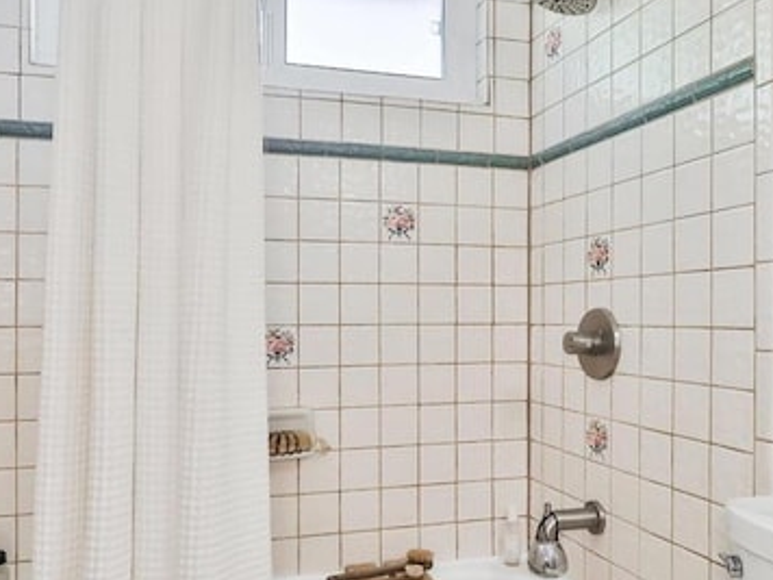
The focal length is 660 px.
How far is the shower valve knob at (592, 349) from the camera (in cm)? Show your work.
Endpoints: (595, 308), (595, 380)
Actual size ≈ 17.6 cm
Size in the image = 380 - 308 = 72 px
Depth = focal length * actual size / size in the image = 660 * 17.6 / 72 = 161.3 cm
